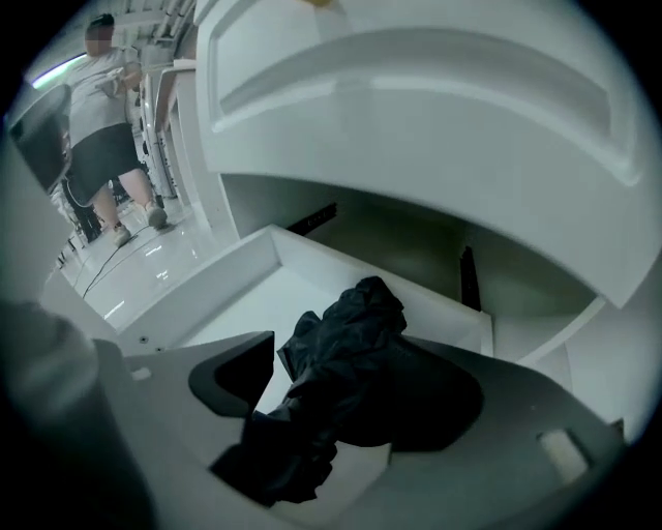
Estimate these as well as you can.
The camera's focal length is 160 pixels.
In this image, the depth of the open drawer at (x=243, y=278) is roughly 0.258 metres.
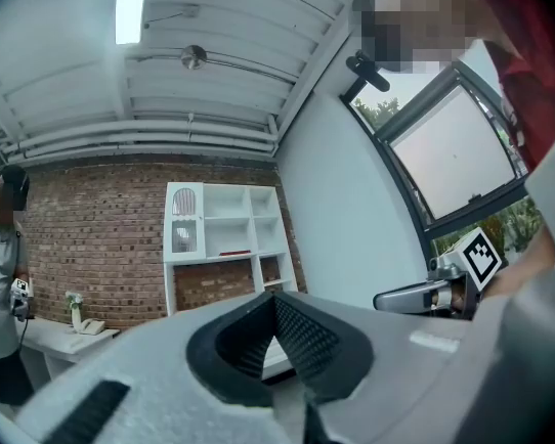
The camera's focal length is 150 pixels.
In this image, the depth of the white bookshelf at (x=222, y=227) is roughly 1.417 metres.
